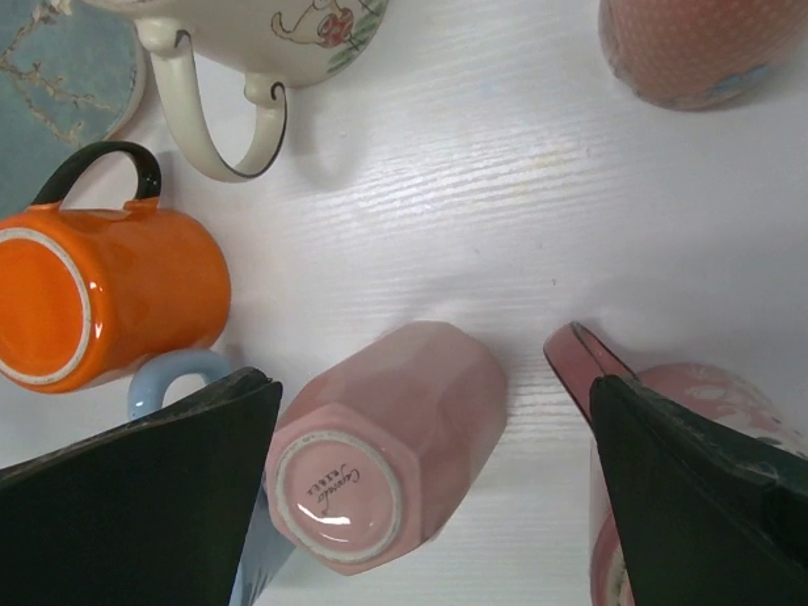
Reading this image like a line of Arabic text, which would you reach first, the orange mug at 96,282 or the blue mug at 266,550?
The blue mug
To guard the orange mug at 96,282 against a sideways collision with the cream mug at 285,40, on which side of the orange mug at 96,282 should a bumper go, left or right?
Right
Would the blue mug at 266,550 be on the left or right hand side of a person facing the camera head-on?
Right
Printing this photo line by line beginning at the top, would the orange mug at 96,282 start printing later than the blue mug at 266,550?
No
